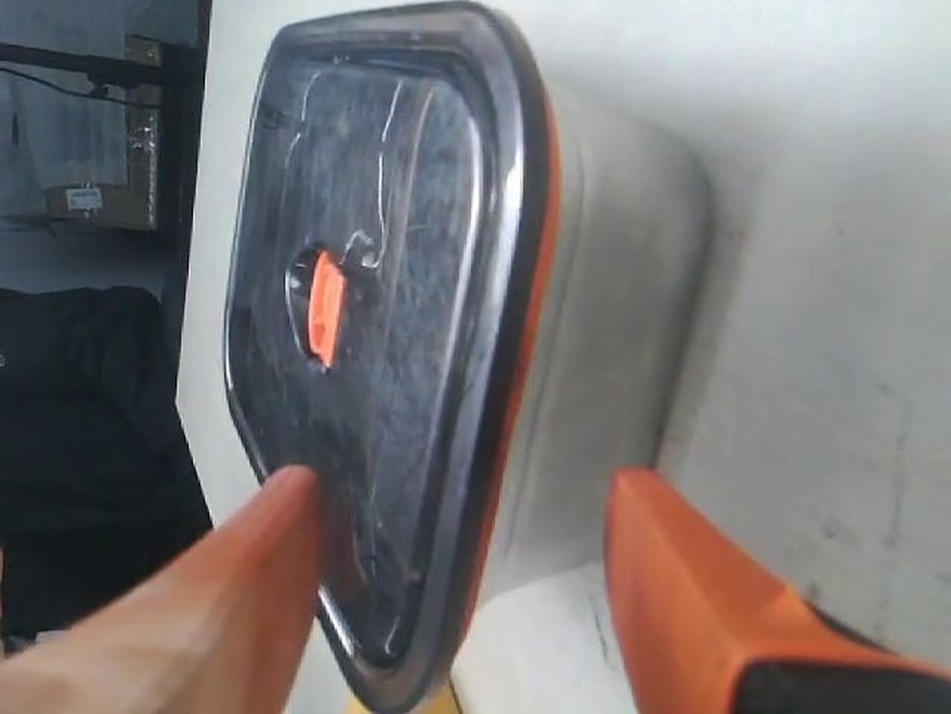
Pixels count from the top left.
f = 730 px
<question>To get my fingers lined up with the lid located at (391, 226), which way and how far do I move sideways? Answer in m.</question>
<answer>0.017 m left.</answer>
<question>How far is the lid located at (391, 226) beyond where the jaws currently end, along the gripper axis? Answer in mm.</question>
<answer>55 mm from the fingertips.</answer>
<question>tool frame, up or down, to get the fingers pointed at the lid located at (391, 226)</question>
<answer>Move up.</answer>
